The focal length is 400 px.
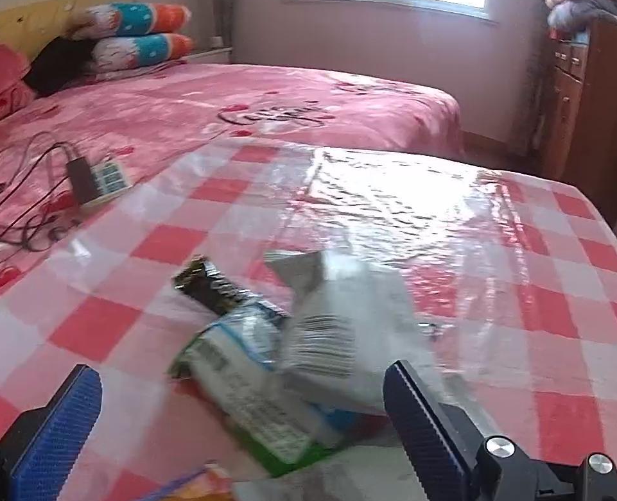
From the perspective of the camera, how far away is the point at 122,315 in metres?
0.26

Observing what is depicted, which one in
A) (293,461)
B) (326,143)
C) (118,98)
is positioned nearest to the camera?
(293,461)

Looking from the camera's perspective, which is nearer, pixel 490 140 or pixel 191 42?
pixel 191 42

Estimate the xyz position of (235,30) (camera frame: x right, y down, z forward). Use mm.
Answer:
(-517, -1763, 2772)

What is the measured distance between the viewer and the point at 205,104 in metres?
1.12

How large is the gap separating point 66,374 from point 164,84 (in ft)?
5.18

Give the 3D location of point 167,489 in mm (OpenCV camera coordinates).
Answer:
(-62, 111, 150)

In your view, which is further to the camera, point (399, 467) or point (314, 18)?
point (314, 18)

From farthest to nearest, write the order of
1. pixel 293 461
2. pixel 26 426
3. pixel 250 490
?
pixel 293 461 → pixel 250 490 → pixel 26 426

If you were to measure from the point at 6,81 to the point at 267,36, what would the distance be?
1989 mm

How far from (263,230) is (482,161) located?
7.140 feet

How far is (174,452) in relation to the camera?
179 millimetres

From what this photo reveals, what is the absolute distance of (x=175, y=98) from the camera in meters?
1.24

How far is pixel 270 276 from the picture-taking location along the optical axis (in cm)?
30.8

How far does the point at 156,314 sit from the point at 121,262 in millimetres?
81

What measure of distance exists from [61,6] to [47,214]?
6.752 feet

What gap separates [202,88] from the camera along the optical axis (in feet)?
4.54

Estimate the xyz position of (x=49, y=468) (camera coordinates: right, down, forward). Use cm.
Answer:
(-5.8, 5.1, 6.6)

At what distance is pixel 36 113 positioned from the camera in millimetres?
1275

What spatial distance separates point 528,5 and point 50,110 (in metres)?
2.66

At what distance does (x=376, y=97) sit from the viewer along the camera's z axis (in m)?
1.24

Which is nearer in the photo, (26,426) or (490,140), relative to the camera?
(26,426)

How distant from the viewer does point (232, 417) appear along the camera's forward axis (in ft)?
0.61
